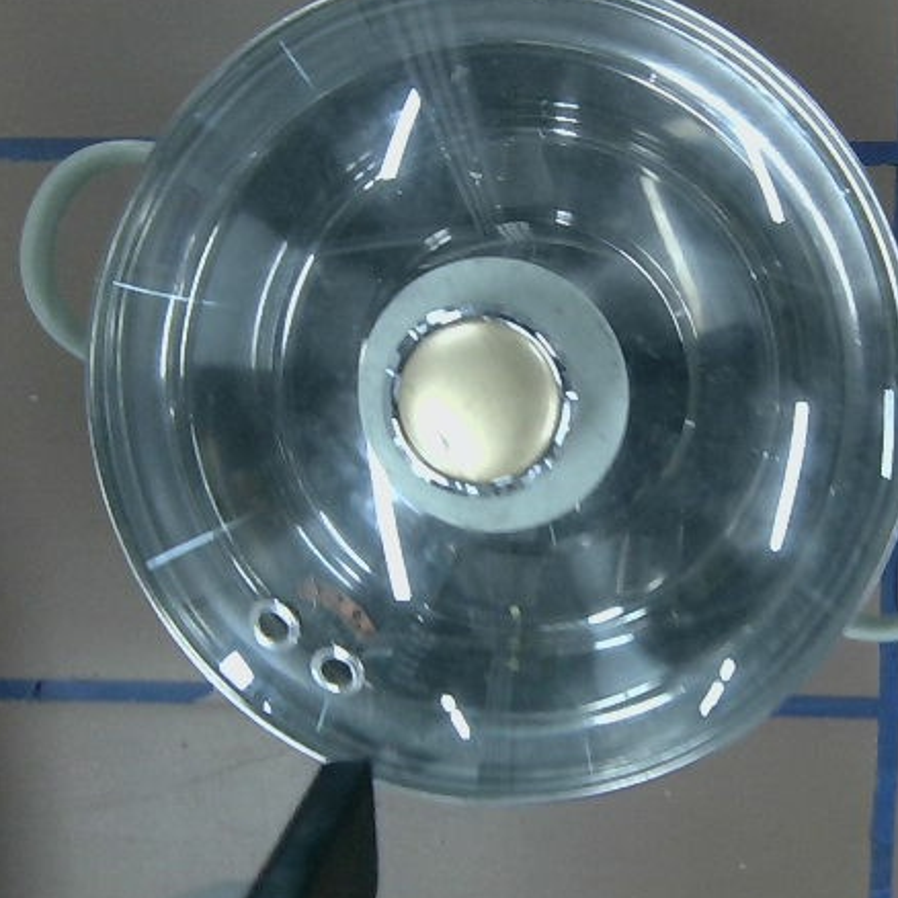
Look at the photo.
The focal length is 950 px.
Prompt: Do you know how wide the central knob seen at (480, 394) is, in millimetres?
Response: 38mm

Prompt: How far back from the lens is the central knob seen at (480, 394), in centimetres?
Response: 21.8cm

